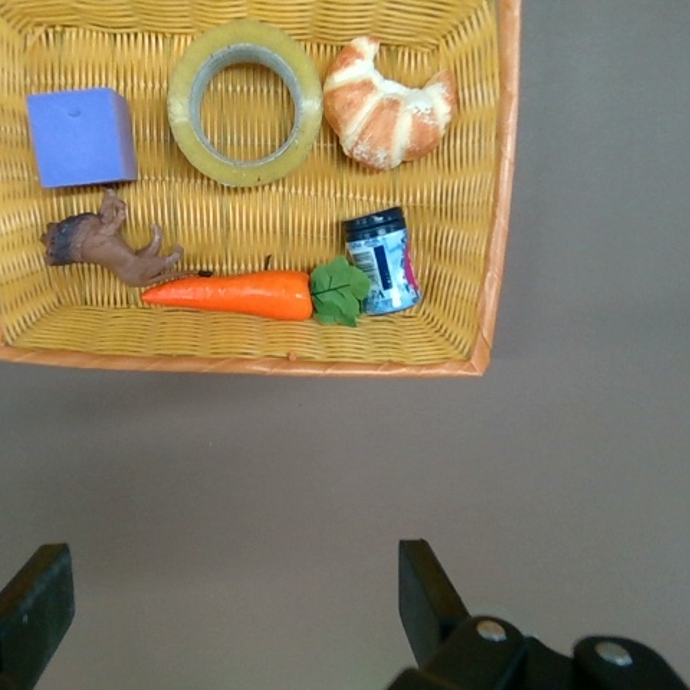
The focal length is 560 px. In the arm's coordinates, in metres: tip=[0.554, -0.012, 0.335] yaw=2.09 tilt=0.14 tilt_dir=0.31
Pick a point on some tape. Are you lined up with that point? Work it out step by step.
Tape: at (246, 42)
Where the gripper would land: (267, 328)
Error right in the picture ≈ -0.013 m
Error up in the picture ≈ 0.210 m
Picture right, in the arm's axes = (cos(yaw), sin(yaw)) = (cos(2.09), sin(2.09)) = (-0.496, 0.868)
Picture up, in the arm's axes = (-sin(yaw), cos(yaw)) = (-0.868, -0.496)
Move = error right · picture right + error up · picture up = -0.013 · (-0.496, 0.868) + 0.210 · (-0.868, -0.496) = (-0.176, -0.115) m
Goal = tip + move = (0.554, -0.012) + (-0.176, -0.115) = (0.378, -0.127) m
Length of the move = √((-0.176)² + (-0.115)²) = 0.210 m
Lined up (within 0.02 m)? 0.210 ≥ 0.02, so no
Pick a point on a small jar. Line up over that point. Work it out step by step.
Small jar: at (377, 236)
Where the gripper would land: (267, 328)
Error right in the picture ≈ 0.084 m
Error up in the picture ≈ 0.073 m
Picture right, in the arm's axes = (cos(yaw), sin(yaw)) = (cos(2.09), sin(2.09)) = (-0.496, 0.868)
Picture up, in the arm's axes = (-sin(yaw), cos(yaw)) = (-0.868, -0.496)
Move = error right · picture right + error up · picture up = 0.084 · (-0.496, 0.868) + 0.073 · (-0.868, -0.496) = (-0.105, 0.037) m
Goal = tip + move = (0.554, -0.012) + (-0.105, 0.037) = (0.449, 0.025) m
Length of the move = √((-0.105)² + 0.037²) = 0.111 m
Lined up to begin with (within 0.02 m)? 0.111 ≥ 0.02, so no
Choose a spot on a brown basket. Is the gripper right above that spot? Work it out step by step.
Brown basket: at (6, 51)
Where the gripper would land: (267, 328)
Error right in the picture ≈ -0.186 m
Error up in the picture ≈ 0.207 m
Picture right, in the arm's axes = (cos(yaw), sin(yaw)) = (cos(2.09), sin(2.09)) = (-0.496, 0.868)
Picture up, in the arm's axes = (-sin(yaw), cos(yaw)) = (-0.868, -0.496)
Move = error right · picture right + error up · picture up = -0.186 · (-0.496, 0.868) + 0.207 · (-0.868, -0.496) = (-0.087, -0.264) m
Goal = tip + move = (0.554, -0.012) + (-0.087, -0.264) = (0.467, -0.276) m
Length of the move = √((-0.087)² + (-0.264)²) = 0.278 m
Lined up (within 0.02 m)? 0.278 ≥ 0.02, so no
